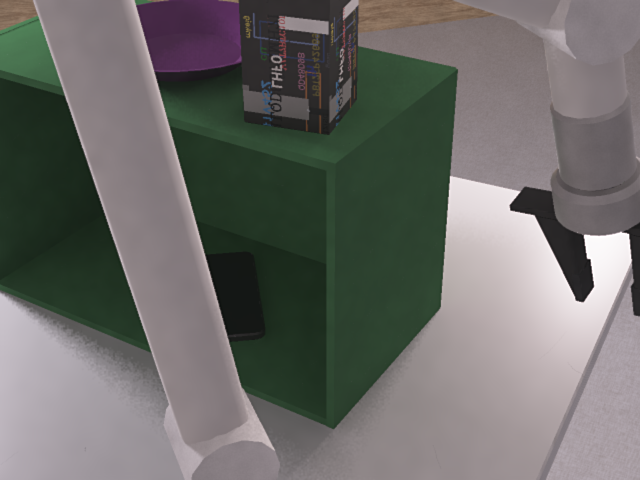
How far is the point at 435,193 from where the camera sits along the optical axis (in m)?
0.91

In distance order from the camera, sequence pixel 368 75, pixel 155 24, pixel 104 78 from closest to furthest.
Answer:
pixel 104 78
pixel 368 75
pixel 155 24

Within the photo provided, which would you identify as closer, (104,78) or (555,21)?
(104,78)

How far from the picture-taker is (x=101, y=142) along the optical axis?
515 mm

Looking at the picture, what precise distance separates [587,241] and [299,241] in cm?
31.6

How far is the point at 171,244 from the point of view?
0.55 m

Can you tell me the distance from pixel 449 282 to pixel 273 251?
188mm

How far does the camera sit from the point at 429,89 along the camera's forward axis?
2.734 feet

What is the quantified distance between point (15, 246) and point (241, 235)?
236 millimetres

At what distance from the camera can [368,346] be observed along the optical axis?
0.87m

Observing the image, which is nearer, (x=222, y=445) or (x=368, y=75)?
(x=222, y=445)

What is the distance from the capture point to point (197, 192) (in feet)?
3.65

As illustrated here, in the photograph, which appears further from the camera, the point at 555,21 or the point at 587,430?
the point at 587,430

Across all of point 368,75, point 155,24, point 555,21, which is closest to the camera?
point 555,21

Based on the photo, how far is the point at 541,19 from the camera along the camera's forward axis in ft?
1.92

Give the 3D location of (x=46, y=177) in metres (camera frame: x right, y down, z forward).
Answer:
(-0.283, -0.065, 1.050)

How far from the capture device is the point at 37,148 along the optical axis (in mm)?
1028

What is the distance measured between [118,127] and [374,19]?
347.3 centimetres

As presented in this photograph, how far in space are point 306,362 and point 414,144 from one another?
0.741 feet

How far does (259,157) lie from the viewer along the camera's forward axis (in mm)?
1039

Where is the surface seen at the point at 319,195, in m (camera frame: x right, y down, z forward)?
(-0.001, -0.045, 1.019)

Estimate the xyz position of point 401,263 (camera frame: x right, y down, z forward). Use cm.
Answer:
(7.1, 2.0, 88.2)

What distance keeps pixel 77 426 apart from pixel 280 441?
0.568 ft
